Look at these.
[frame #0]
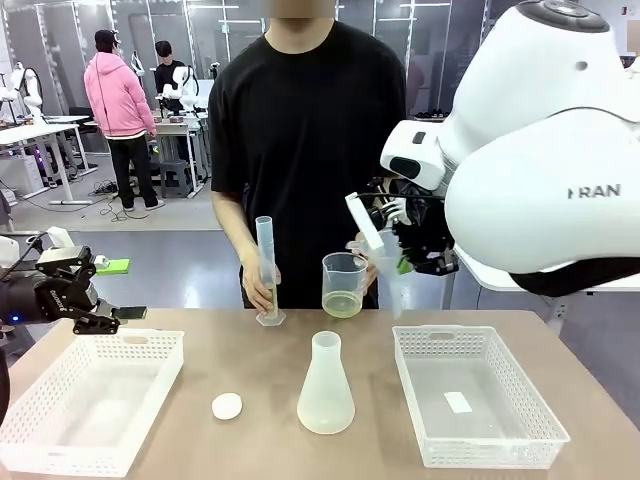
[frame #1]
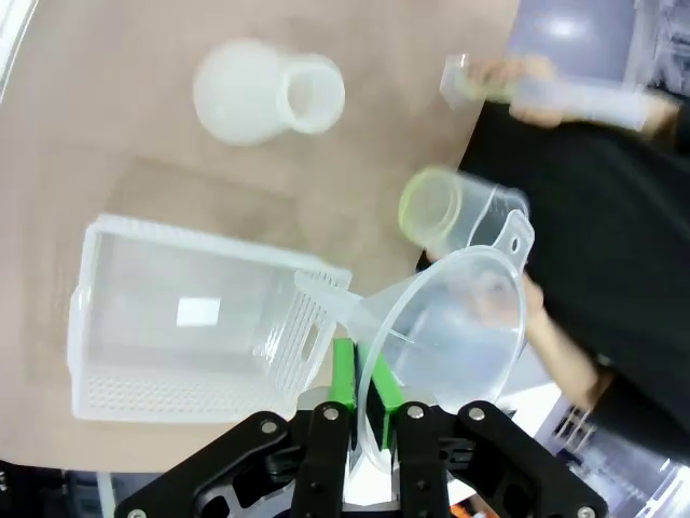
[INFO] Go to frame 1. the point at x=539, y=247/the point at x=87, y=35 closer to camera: the point at x=87, y=35
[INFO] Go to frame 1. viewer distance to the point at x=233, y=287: 451 millimeters
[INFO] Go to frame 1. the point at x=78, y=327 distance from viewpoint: 293 millimeters
